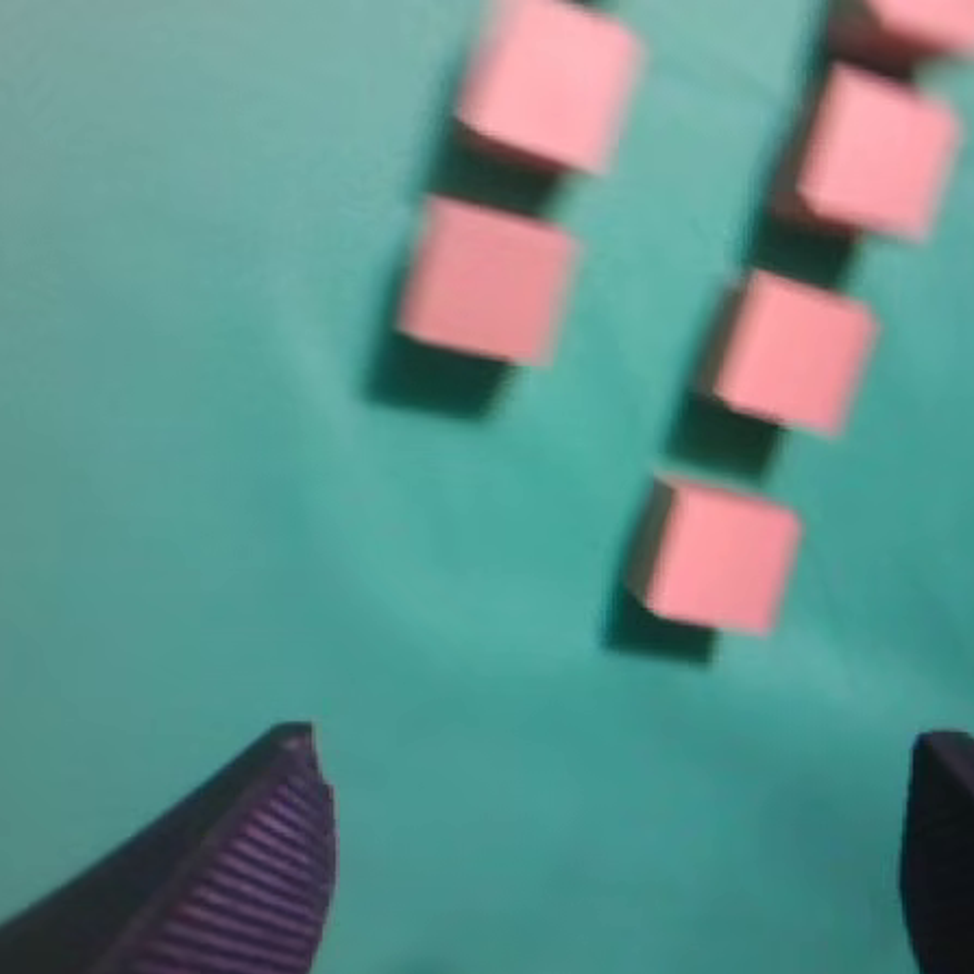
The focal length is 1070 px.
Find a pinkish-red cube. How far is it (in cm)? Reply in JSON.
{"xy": [872, 173], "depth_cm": 24.9}
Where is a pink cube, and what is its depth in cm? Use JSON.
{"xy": [554, 75], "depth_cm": 22.8}
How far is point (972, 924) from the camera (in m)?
0.10
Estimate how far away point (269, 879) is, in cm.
9.8
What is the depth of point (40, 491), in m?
0.24
